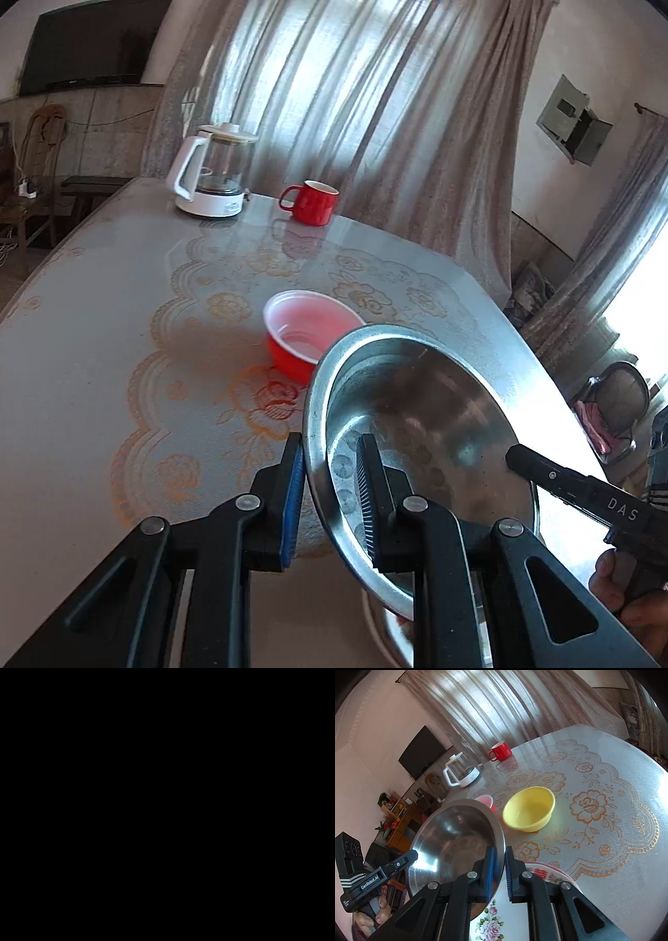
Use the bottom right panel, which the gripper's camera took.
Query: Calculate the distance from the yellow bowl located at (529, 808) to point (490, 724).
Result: 1642 millimeters.
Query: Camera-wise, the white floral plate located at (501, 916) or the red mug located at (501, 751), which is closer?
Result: The white floral plate.
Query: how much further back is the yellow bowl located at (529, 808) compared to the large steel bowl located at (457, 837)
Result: 93 millimeters.
